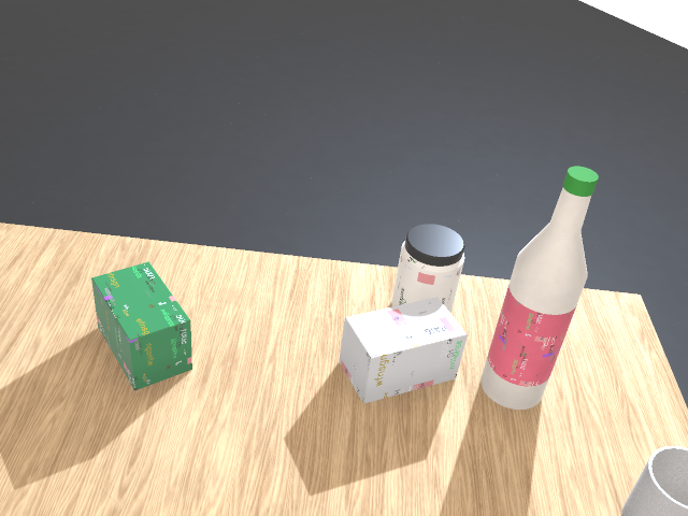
> What's the depth of the box @ (401, 348) in this frame?
[A] 838 millimeters
[B] 4419 millimeters
[C] 2539 millimeters
[D] 1459 millimeters
A
> Depth comparison between the jar @ (429, 266) and the bottle @ (540, 301): which is farther?
[A] the jar
[B] the bottle
A
> Depth to the point at (447, 247), please.
[A] 246 millimeters
[B] 932 millimeters
[C] 1814 millimeters
[D] 479 millimeters
B
> Say the depth of the point at (362, 251).
[A] 2284 millimeters
[B] 4532 millimeters
[C] 1151 millimeters
[D] 8994 millimeters
A
> the depth at the point at (589, 252)?
[A] 3716 millimeters
[B] 2401 millimeters
[C] 1551 millimeters
B
